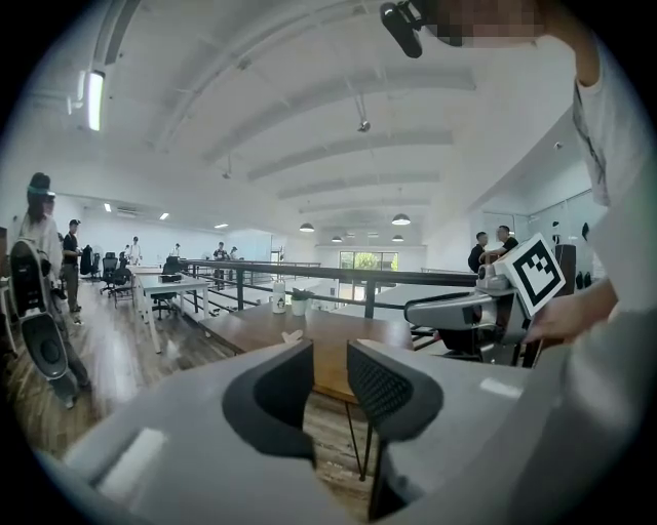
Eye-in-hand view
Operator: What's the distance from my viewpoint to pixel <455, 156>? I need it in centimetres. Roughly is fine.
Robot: 241 cm.
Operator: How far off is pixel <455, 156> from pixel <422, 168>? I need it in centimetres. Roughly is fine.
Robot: 82 cm.
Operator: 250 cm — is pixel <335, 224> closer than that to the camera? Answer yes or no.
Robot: No.
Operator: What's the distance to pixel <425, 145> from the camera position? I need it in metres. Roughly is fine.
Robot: 2.41 m.
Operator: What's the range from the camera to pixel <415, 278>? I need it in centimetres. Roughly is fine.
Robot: 88 cm.
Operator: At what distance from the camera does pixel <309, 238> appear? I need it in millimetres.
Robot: 5669 mm.
